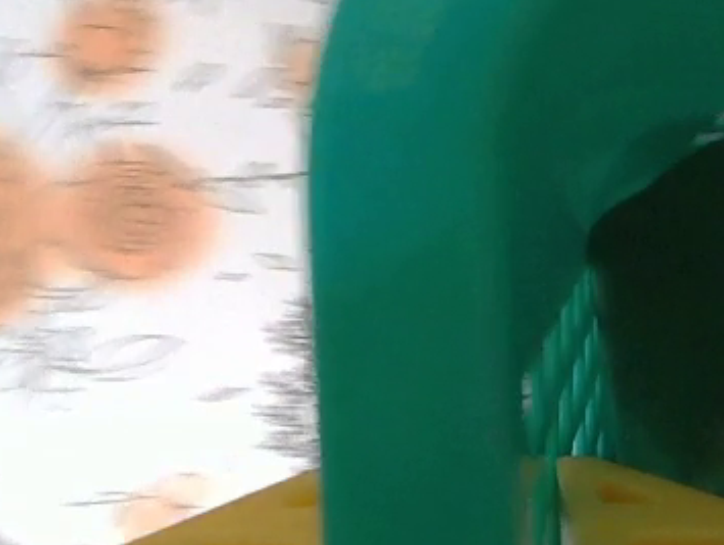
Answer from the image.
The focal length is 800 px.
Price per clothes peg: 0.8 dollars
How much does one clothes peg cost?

One clothes peg costs 0.8 dollars.

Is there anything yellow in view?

Yes, there are yellow pieces along the bottom edge of the view.

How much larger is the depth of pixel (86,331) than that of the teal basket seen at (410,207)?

13.3 centimetres.

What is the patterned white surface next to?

The patterned white surface is next to the large green plastic object.

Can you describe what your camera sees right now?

A large green plastic object, which looks like the rim and side of a basket, fills much of the view, with a very dark area on its right. On the left is a blurry white surface with orange spots and thin dark markings. Yellow parts, likely my gripper's fingers, show along the bottom edge.

